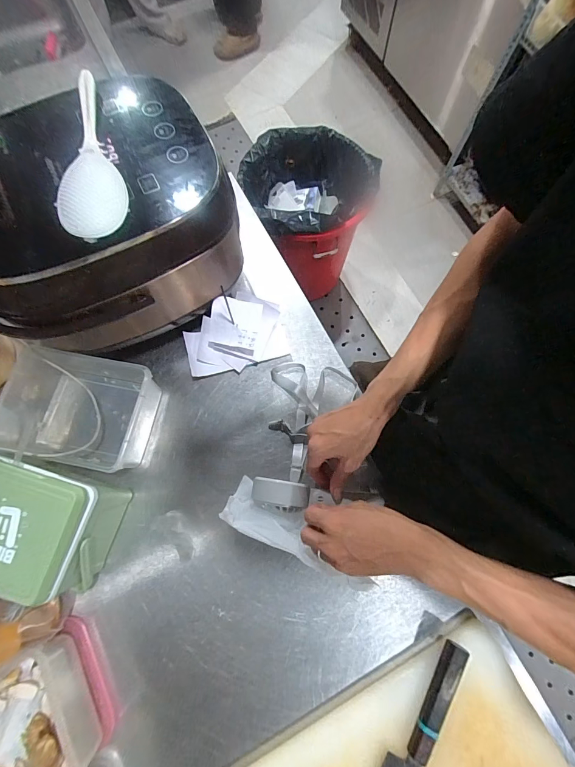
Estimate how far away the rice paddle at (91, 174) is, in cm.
39.2
